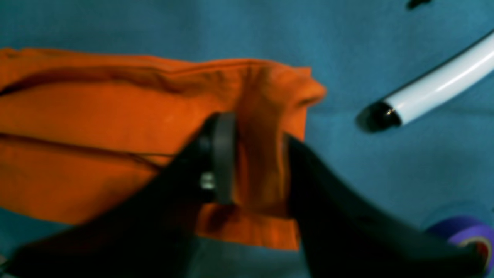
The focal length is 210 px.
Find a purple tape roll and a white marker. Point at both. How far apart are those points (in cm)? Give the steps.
Purple tape roll: at (462, 230), depth ≈ 12.4 cm
White marker: at (450, 79), depth ≈ 11.2 cm
Offset in the image plane ≈ 8.9 cm
Depth offset = 12.4 - 11.2 = 1.2 cm
Straight-line distance = √(offset in the image plane² + depth offset²) = √(8.9² + 1.2²) = 9.0 cm
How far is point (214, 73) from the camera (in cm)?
11.0
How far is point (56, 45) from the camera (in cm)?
15.4
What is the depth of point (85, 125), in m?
0.119
